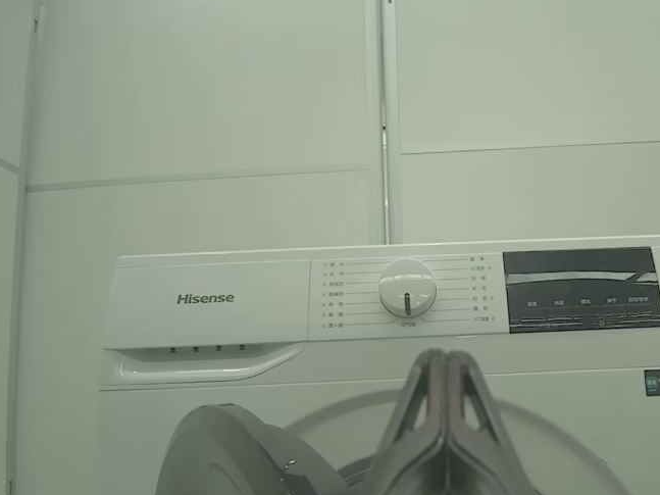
Query: What depth would a depth sensor at the camera report for pixel column 486, row 171?
Result: Somewhere near 0.953 meters.
Query: Which is the more distant of pixel column 537, row 386 and pixel column 267, row 67?
Result: Pixel column 267, row 67 is farther.
Query: Report the depth value at pixel column 6, row 311.
Result: Its depth is about 1.082 meters.
Query: camera to pixel column 480, row 311 distance pls
Result: 0.429 meters or so.
Query: What is the Euclidean distance between pixel column 537, row 386 and pixel column 486, row 171?
Result: Around 0.628 meters.
Query: Give an estimate of the distance between pixel column 480, row 311 and pixel column 6, row 311.
Result: I'd say 0.995 meters.
